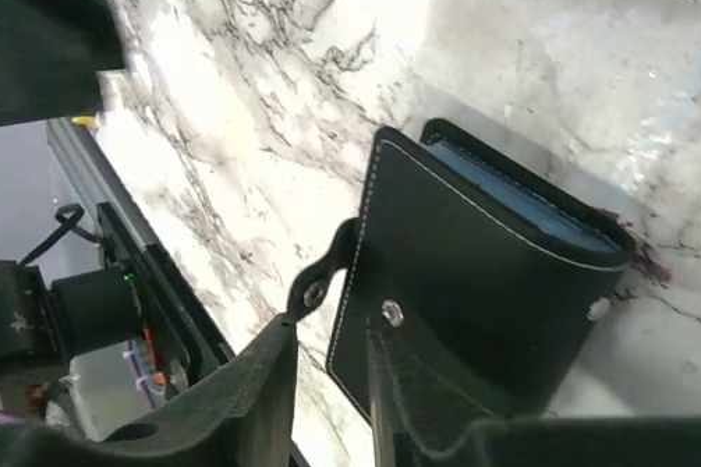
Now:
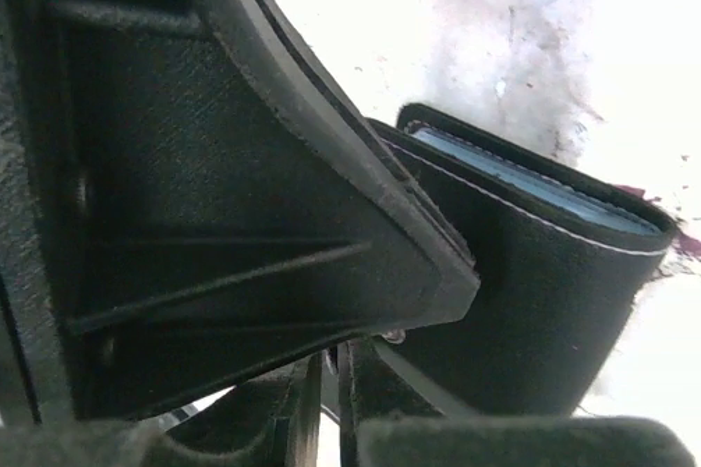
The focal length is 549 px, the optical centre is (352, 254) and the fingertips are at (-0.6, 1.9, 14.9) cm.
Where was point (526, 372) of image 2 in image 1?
[490, 363]
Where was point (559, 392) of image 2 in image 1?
[518, 385]
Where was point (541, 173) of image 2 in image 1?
[532, 190]
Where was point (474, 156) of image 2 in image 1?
[476, 169]
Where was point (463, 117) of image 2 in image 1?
[475, 134]
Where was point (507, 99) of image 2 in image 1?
[512, 121]
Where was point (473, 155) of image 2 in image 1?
[475, 168]
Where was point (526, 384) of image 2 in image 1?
[490, 374]
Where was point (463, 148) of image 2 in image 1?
[470, 161]
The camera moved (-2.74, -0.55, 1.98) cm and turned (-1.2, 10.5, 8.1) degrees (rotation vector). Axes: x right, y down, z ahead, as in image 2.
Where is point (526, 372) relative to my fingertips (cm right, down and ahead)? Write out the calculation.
Match in image 1: (490, 363)
Lens distortion: small
With the camera's turn undone = (490, 363) rotated by (1.2, -10.5, -8.1) degrees = (399, 335)
Disparity in x = 399 − 526 = -127 px
Pixels from centre = 399 − 352 = 47 px
Depth = (focal length × move right − pixels from centre × move ahead) ÷ disparity = (549 × (-2.74) − 47 × 1.98) ÷ (-127) = (-1504.26 − 93.06) ÷ (-127) = -1597.32 ÷ (-127) = 12.6 cm
Right of the camera = (x − centre x) × depth ÷ focal length = (526 − 352) × 12.6 ÷ 549 = 4.0 cm
Down from the camera = (y − centre y) × depth ÷ focal length = (372 − 254) × 12.6 ÷ 549 = 2.7 cm
Offset = (right, down, depth) − fingertips = (4.0, 2.7, 12.6) − (-0.6, 1.9, 14.9) = (4.6, 0.8, -2.3) cm
Would closing now pinch that exact spot? maybe
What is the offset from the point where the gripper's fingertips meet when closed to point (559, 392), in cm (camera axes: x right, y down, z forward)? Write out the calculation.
Match in image 1: (518, 385)
Lens distortion: small
With the camera's turn undone = (518, 385) rotated by (1.2, -10.5, -8.1) degrees = (428, 351)
Disparity in x = 428 − 559 = -131 px
Pixels from centre = 428 − 352 = 76 px
Depth = (focal length × move right − pixels from centre × move ahead) ÷ disparity = (549 × (-2.74) − 76 × 1.98) ÷ (-131) = (-1504.26 − 150.48) ÷ (-131) = -1654.74 ÷ (-131) = 12.6 cm
Right of the camera = (x − centre x) × depth ÷ focal length = (559 − 352) × 12.6 ÷ 549 = 4.8 cm
Down from the camera = (y − centre y) × depth ÷ focal length = (392 − 254) × 12.6 ÷ 549 = 3.2 cm
Offset = (right, down, depth) − fingertips = (4.8, 3.2, 12.6) − (-0.6, 1.9, 14.9) = (5.4, 1.3, -2.3) cm
Would closing now pinch that exact spot? no
